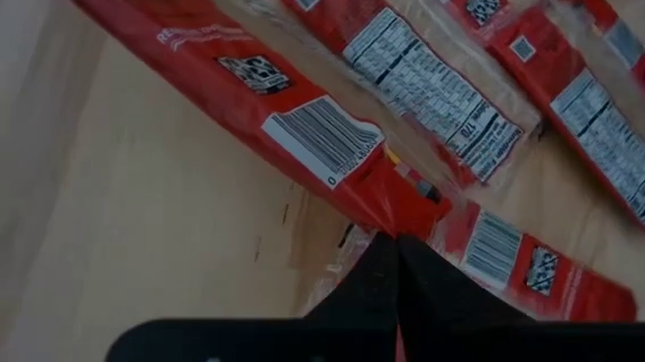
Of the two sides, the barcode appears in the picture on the right.
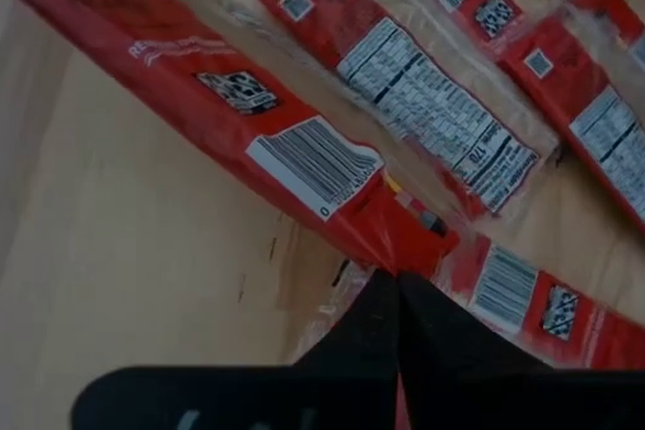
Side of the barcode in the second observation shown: right.
